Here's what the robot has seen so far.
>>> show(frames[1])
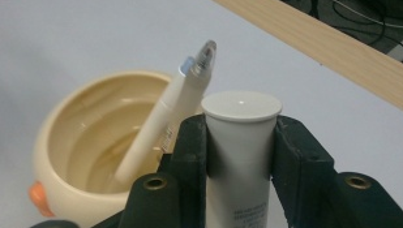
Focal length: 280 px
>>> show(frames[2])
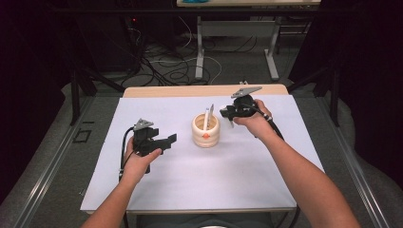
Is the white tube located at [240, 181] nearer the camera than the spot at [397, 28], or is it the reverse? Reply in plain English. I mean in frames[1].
Going with the white tube located at [240, 181].
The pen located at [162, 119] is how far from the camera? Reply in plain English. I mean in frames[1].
Somewhere near 16.1 centimeters.
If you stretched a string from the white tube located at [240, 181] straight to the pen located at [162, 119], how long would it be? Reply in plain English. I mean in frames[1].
7.9 centimeters
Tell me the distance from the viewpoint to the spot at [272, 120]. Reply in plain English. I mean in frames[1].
It's about 9.2 centimeters away.
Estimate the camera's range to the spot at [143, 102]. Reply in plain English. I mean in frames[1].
The camera is 19.4 centimeters from the spot at [143, 102].
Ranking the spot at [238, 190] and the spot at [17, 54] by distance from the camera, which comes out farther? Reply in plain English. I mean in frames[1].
The spot at [17, 54], it's more distant.
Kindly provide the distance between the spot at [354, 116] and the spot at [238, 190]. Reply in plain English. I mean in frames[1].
About 22.6 centimeters.
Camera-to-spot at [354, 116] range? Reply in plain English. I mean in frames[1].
Somewhere near 27.0 centimeters.
